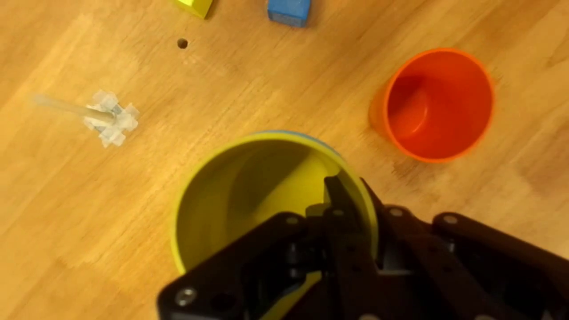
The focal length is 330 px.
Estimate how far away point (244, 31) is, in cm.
30.1
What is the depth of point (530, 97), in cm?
30.7
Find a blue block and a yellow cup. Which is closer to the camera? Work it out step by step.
Blue block: pixel (283, 14), depth ≈ 27.3 cm
Yellow cup: pixel (259, 179), depth ≈ 20.7 cm
Depths: 20.7 < 27.3
Closer: yellow cup
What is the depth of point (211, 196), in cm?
18.2
